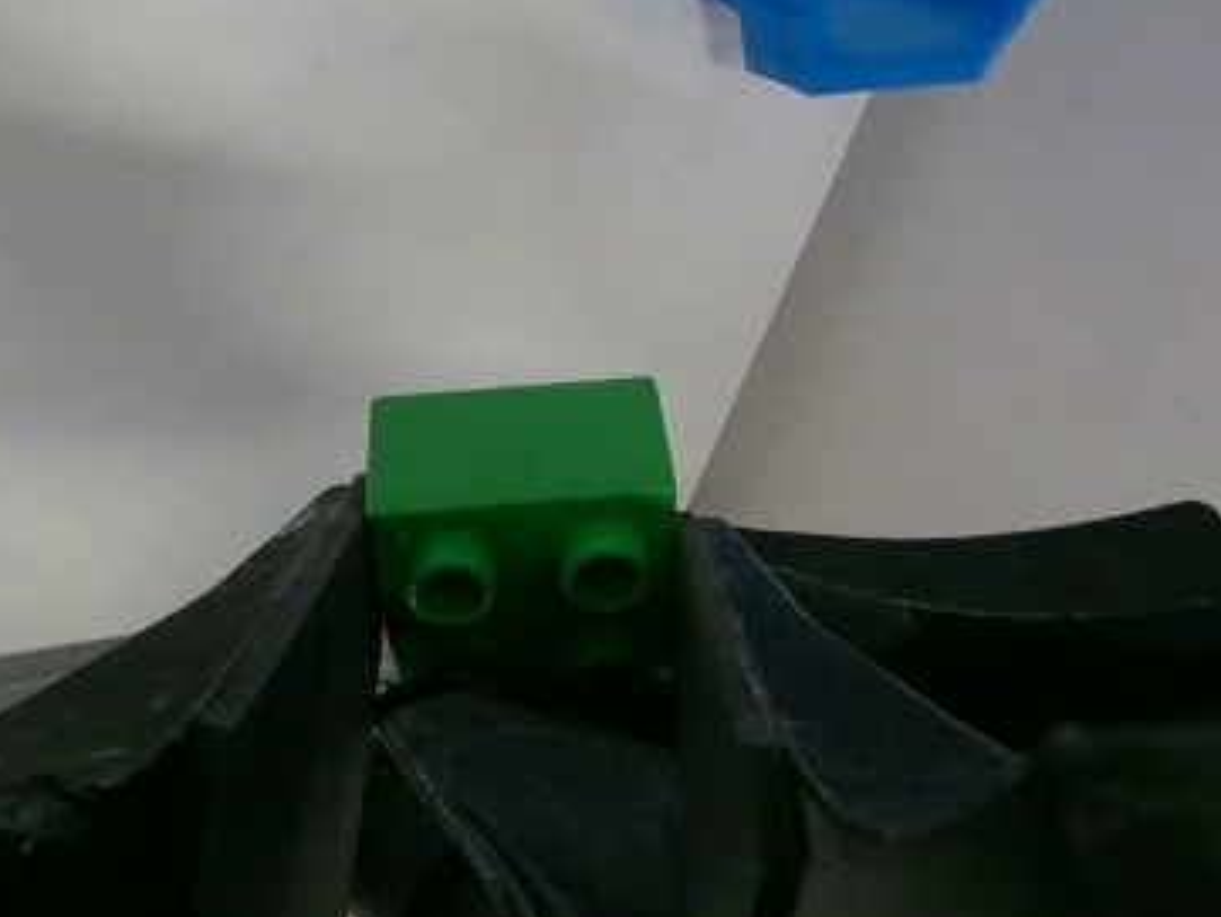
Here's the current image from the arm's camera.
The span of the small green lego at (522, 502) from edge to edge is 0.031 m.
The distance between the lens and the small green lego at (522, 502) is 0.133 m.
